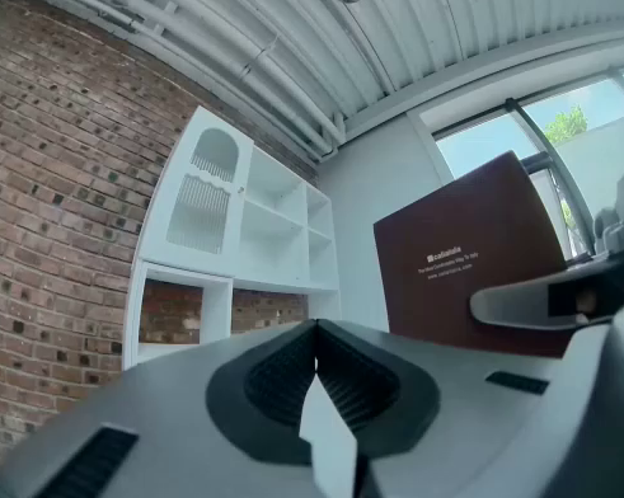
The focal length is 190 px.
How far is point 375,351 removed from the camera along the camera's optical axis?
0.073m

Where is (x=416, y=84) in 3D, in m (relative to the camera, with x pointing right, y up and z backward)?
(0.956, 1.458, -1.226)

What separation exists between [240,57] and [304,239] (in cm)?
131.6

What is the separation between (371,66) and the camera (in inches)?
45.98

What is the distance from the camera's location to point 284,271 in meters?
1.037

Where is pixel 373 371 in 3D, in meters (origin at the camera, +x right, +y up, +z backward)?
(0.023, -0.049, -0.068)

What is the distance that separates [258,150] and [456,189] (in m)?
0.936

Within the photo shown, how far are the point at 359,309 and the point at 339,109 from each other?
1842 millimetres

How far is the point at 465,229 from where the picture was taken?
13.5 cm

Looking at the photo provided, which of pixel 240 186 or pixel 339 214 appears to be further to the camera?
pixel 339 214

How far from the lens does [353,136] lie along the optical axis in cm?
166.7

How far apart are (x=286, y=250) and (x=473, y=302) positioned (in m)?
0.976

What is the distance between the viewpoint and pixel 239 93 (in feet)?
3.425

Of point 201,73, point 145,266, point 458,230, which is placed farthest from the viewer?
point 201,73

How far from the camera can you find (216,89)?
101.8 centimetres

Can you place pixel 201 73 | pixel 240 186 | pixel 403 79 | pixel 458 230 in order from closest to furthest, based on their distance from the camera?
pixel 458 230, pixel 240 186, pixel 201 73, pixel 403 79

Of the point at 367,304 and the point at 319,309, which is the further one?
the point at 367,304

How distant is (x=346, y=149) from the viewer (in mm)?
1780

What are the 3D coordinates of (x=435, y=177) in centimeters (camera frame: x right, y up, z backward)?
(90.2, 50.3, -118.9)

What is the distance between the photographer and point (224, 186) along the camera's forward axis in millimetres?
648

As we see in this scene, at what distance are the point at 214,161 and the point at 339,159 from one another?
1.462 m

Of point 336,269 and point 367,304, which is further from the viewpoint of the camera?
point 367,304

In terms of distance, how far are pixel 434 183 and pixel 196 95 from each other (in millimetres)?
1778
